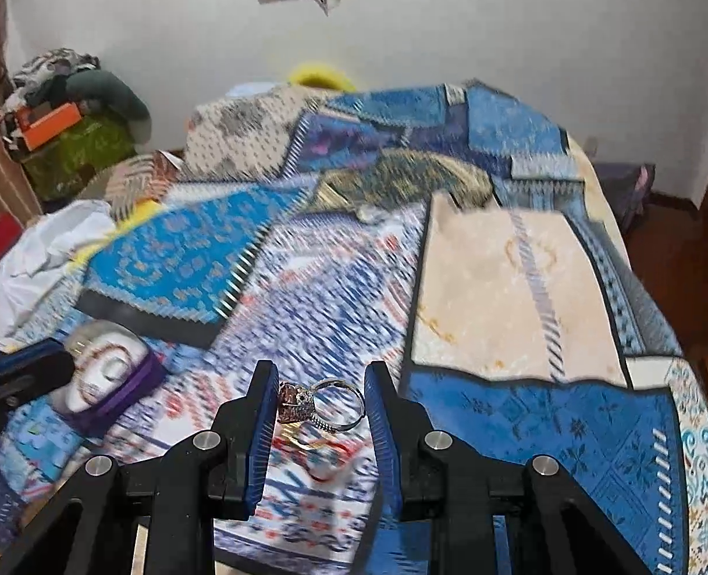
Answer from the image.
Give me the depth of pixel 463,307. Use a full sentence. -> The distance from the camera to pixel 463,307 is 25.7 cm.
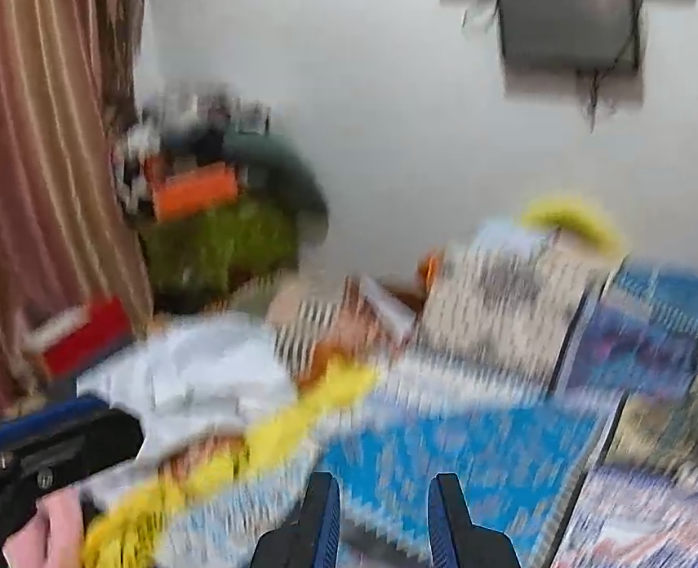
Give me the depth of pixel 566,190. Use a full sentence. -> The distance from the camera to pixel 566,190 is 143.3 cm.
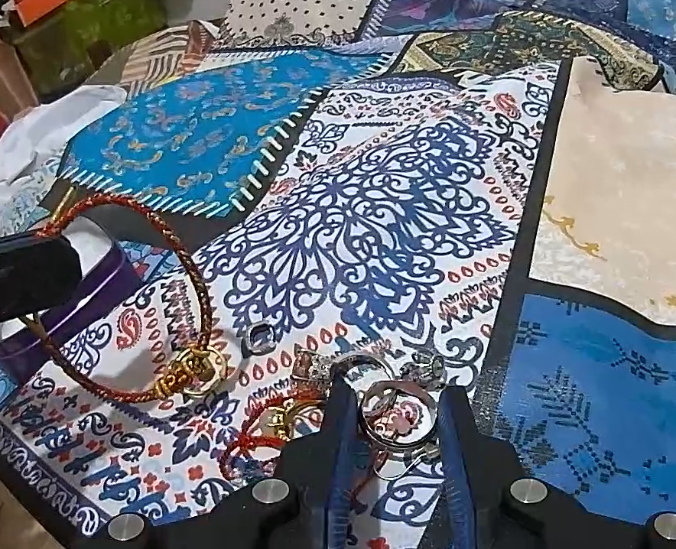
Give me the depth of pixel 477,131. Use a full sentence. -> The distance from the camera to pixel 477,131 is 20.1 cm.
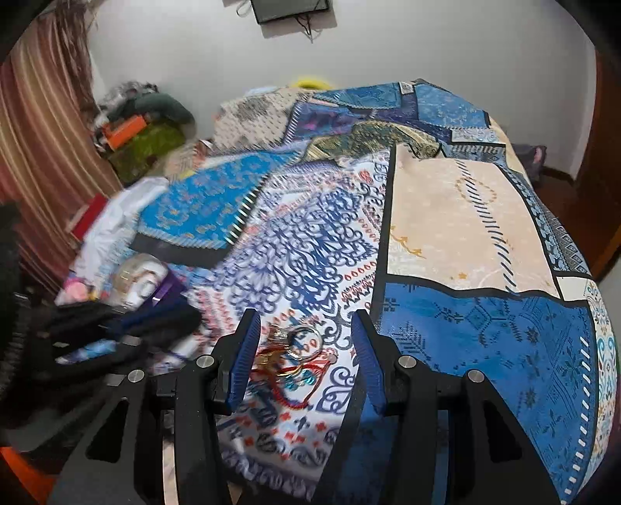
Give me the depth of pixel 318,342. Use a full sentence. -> The distance from the camera to pixel 318,342 is 12.8 cm.
